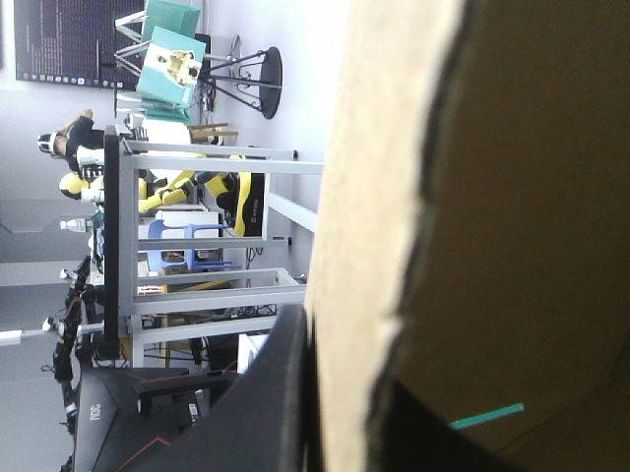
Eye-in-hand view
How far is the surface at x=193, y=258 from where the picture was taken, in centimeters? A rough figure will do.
366 cm.
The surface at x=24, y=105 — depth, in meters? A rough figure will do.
4.60 m.
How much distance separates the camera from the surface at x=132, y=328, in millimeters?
1836 mm.
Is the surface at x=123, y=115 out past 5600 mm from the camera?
No.
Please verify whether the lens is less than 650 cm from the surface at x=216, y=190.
Yes.
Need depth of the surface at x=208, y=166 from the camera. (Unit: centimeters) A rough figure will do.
177 cm.
